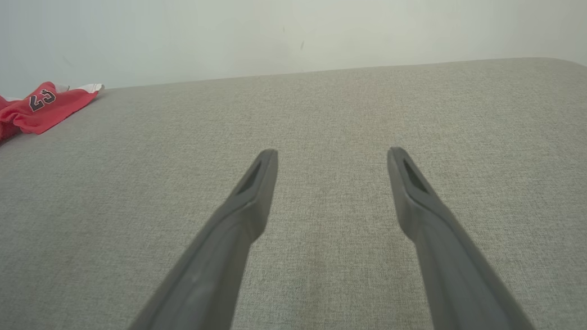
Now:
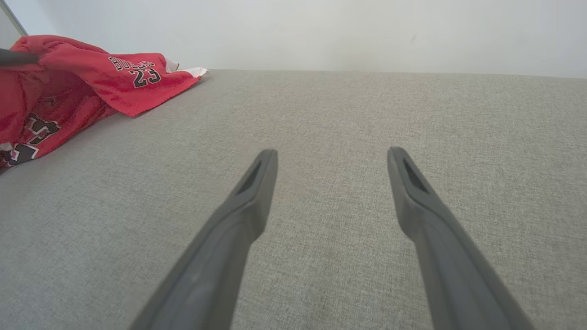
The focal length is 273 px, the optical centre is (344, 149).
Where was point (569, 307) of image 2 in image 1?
[377, 206]
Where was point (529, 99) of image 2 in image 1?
[378, 81]
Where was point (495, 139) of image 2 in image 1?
[346, 111]
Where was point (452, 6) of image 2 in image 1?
[327, 16]
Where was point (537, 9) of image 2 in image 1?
[392, 15]
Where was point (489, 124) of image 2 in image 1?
[343, 101]
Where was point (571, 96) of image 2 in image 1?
[408, 76]
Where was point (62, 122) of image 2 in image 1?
out of view
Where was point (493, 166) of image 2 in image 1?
[340, 129]
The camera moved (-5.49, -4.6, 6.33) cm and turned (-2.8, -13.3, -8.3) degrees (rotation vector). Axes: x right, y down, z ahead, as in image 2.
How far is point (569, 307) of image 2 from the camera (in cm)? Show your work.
Same point in image 1: (377, 206)
Lens distortion: too large to triangulate
Depth by eye ~ 14.5 cm
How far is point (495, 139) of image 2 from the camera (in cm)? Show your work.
Same point in image 1: (346, 111)
Lens distortion: small
Without the rotation = (346, 111) rotated by (2.8, 13.3, 8.3) degrees = (418, 101)
Parallax in x = 418 - 495 = -77 px
Pixels from centre = 418 - 344 = 74 px
Depth = (focal length * move right - pixels from centre * move ahead) / parallax = (273 * (-5.49) - 74 * 6.33) / (-77) = (-1498.77 - 468.42) / (-77) = -1967.19 / (-77) = 25.5 cm
